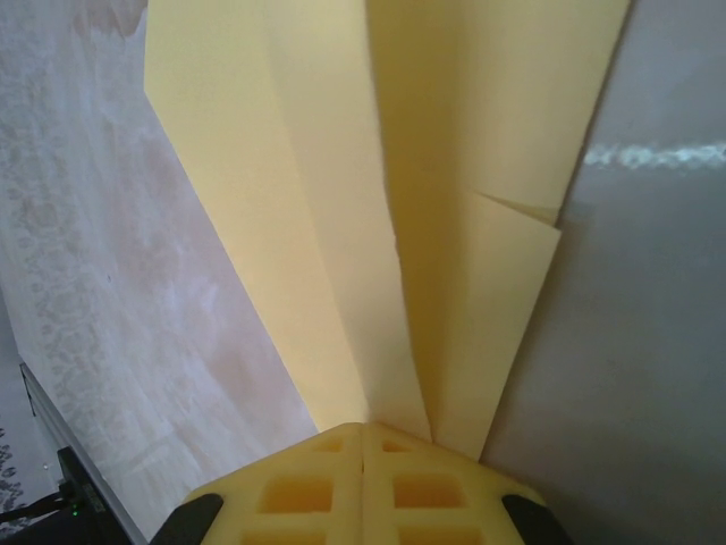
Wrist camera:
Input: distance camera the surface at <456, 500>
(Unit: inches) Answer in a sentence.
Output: The distance from the camera to the surface at <456, 500> comes out to 2.7 inches.
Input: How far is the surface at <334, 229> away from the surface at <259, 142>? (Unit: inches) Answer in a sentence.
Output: The distance of the surface at <334, 229> from the surface at <259, 142> is about 1.1 inches.
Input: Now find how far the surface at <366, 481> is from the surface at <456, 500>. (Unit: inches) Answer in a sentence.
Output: The vector from the surface at <456, 500> to the surface at <366, 481> has a length of 0.6 inches.
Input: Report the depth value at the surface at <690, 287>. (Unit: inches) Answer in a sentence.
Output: From where the picture was taken, the surface at <690, 287> is about 2.0 inches away.
